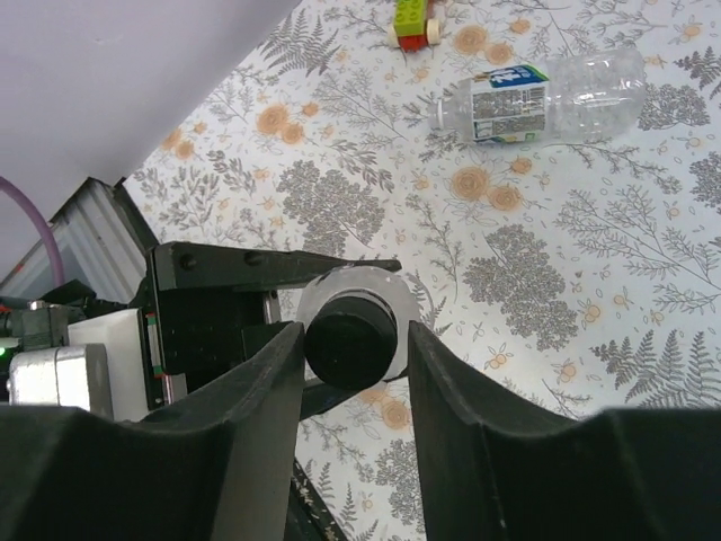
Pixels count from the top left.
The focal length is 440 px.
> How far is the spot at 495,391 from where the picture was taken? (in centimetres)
9 centimeters
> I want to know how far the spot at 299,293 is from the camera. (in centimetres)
51 centimeters
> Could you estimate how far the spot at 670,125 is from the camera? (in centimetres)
42 centimeters
